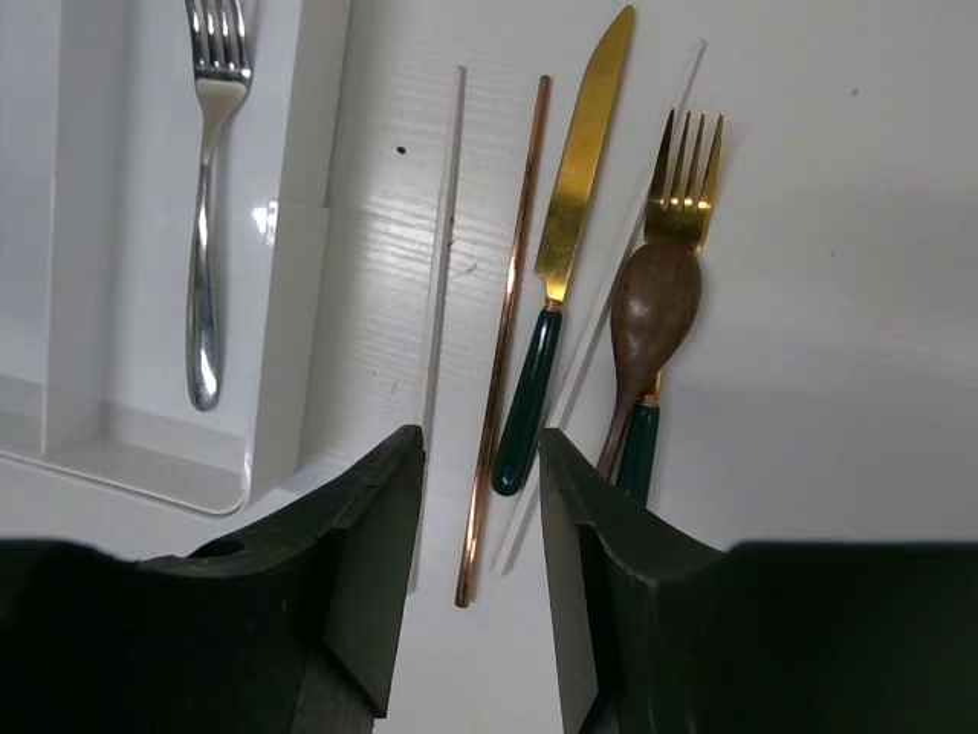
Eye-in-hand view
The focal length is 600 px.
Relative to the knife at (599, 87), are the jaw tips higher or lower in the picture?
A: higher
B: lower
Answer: B
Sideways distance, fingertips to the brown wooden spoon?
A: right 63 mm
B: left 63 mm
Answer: A
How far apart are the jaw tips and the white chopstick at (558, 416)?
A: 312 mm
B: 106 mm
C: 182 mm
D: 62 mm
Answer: B
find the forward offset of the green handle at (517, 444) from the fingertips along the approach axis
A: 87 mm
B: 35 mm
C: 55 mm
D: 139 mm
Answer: C
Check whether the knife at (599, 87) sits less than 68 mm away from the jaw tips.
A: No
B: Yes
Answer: A
